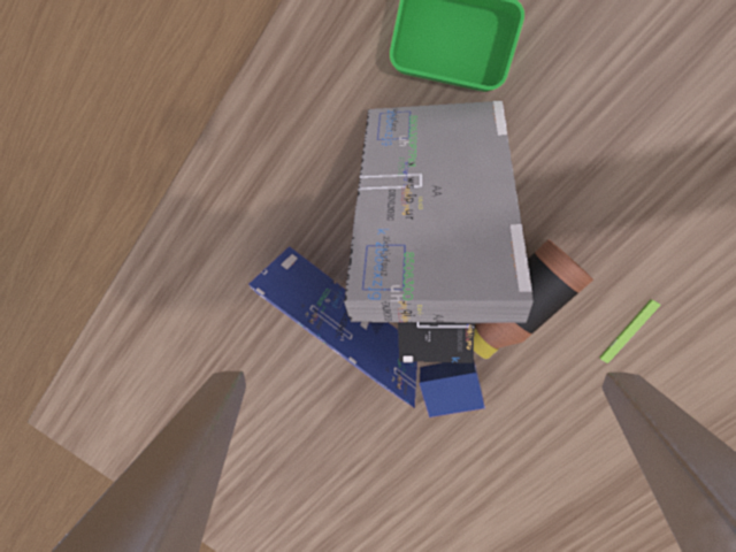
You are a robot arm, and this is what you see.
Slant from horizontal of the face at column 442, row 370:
90 deg
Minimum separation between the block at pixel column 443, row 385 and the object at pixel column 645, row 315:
0.113 m
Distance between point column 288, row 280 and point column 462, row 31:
0.238 m
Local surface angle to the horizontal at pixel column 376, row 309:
36 deg
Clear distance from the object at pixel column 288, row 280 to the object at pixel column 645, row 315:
0.169 m
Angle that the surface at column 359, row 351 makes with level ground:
90 deg
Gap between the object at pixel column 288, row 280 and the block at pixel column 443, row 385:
0.016 m
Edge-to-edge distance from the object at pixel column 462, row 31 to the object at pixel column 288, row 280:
0.180 m
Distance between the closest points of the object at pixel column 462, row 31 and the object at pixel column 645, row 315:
0.229 m
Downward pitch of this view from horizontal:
69 deg
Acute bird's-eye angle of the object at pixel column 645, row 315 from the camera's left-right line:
62 deg
